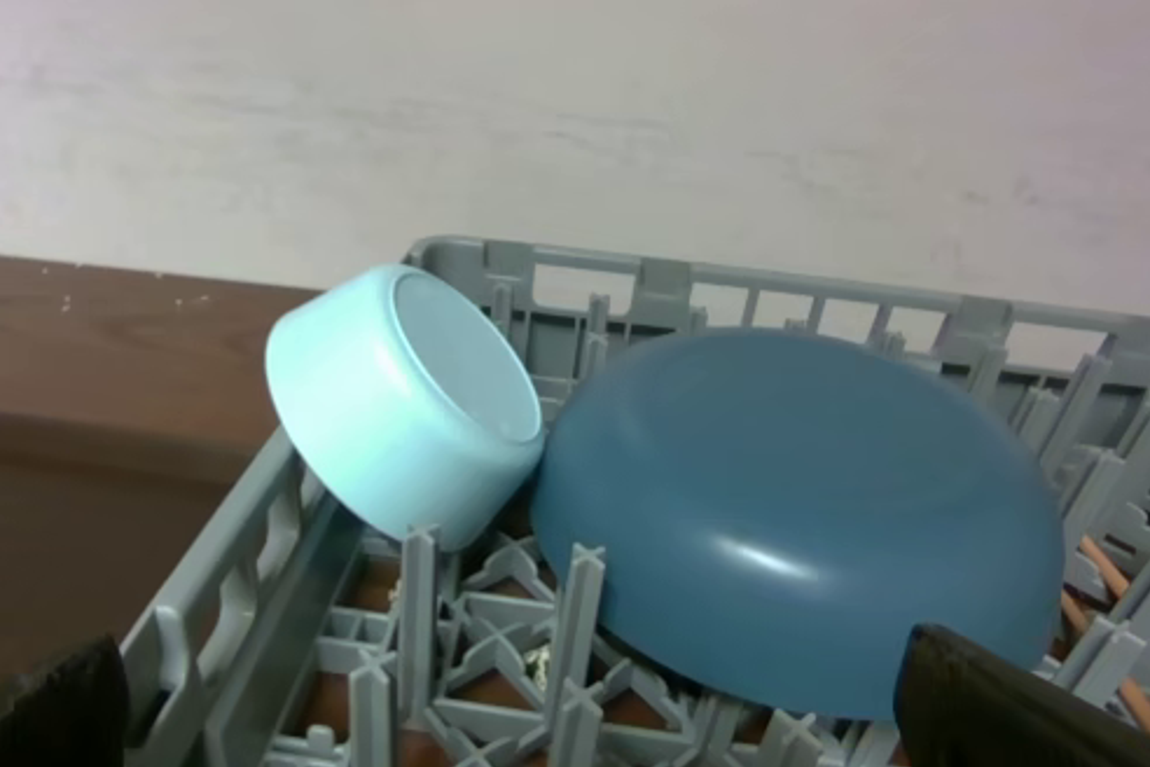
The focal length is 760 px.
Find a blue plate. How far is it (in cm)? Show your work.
Pixel: (812, 501)
Endpoints: (542, 470), (1060, 574)
Apparent size = √((1060 − 542)² + (574 − 470)²) = 528 px
Physical size ≈ 17.6 cm
Depth = focal length × physical size ÷ apparent size = 760 × 17.6 ÷ 528 = 25.3 cm
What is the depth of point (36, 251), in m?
0.635
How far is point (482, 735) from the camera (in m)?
0.271
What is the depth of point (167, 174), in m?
0.594
